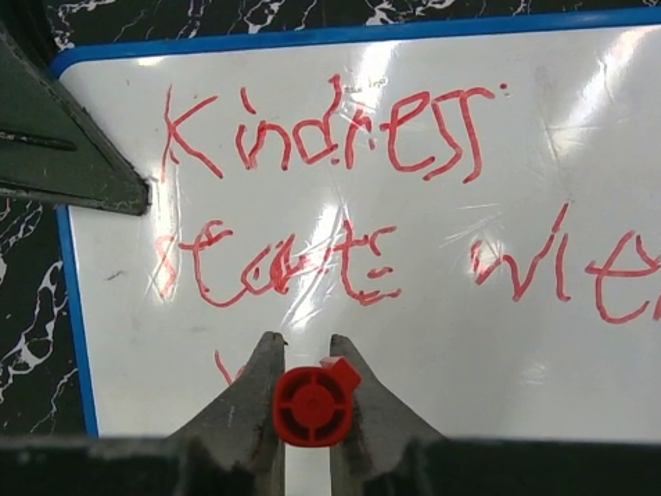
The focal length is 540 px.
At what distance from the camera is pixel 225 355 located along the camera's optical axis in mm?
236

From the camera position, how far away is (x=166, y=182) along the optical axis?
227 mm

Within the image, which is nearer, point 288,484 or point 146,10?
point 288,484

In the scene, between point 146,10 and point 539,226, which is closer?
point 539,226

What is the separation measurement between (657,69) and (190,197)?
18.1 centimetres

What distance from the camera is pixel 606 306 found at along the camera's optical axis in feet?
0.692

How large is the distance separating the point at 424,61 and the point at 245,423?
0.538ft

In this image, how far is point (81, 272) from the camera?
23.9 cm

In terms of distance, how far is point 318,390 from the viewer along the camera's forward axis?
9.0 cm

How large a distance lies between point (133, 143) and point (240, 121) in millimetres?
47

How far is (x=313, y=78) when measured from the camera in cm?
21.3

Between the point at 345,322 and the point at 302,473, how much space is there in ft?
0.252

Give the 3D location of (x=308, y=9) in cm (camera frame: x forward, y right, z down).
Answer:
(45.0, -1.8, -19.3)

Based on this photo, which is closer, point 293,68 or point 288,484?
point 293,68

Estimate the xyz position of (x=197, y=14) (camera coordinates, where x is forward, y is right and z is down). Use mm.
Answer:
(464, -112, -196)

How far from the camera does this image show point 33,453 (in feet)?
0.108

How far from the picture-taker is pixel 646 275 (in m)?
0.207
